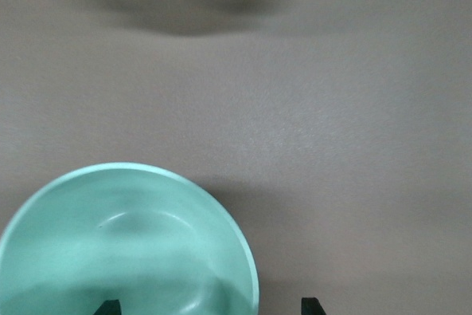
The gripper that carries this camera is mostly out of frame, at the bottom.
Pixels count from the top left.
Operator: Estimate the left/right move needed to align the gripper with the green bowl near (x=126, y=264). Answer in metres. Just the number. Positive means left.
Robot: 0.058
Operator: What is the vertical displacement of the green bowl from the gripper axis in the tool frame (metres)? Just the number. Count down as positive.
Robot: -0.009
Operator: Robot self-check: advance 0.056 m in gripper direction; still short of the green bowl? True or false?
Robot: false
